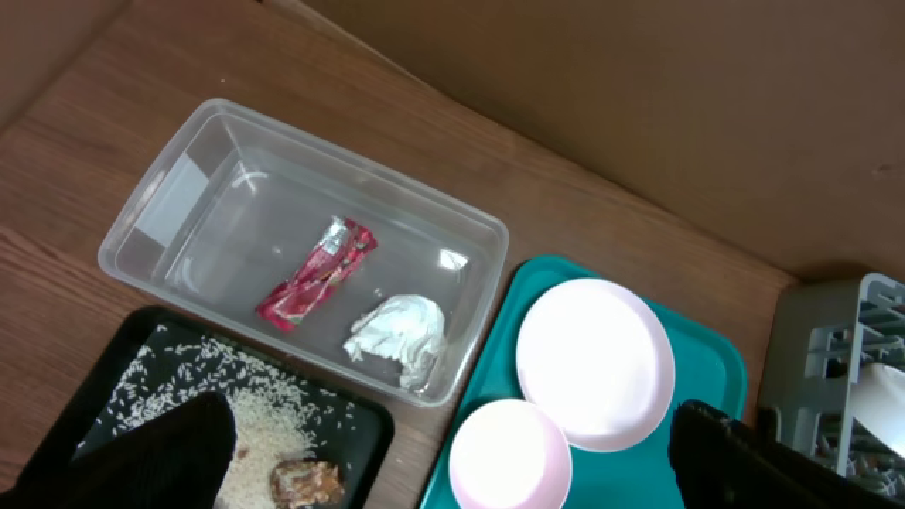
### Is the white bowl at x=596, y=365 more than 10 cm wide, edge to edge? Answer yes or no.
yes

### If I'm looking through this camera, how far away is the red wrapper (centimetres)?
47.9 cm

### How far is the black tray at x=357, y=429 located from the red wrapper at x=347, y=242 (centimetres)?
19.0 cm

